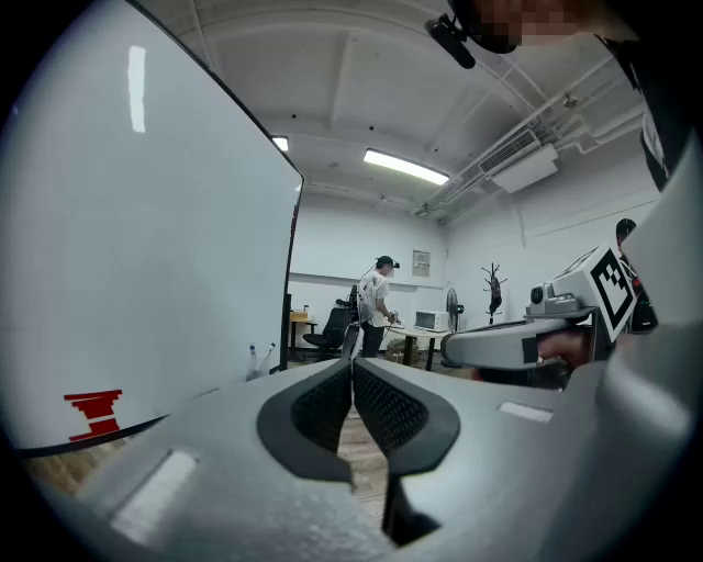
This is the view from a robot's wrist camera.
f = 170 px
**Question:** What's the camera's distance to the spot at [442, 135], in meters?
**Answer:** 1.78

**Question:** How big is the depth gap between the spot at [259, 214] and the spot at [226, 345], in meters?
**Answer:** 0.10

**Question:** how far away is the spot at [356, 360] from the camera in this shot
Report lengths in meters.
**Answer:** 0.10

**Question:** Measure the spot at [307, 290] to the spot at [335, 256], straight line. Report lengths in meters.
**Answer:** 0.85

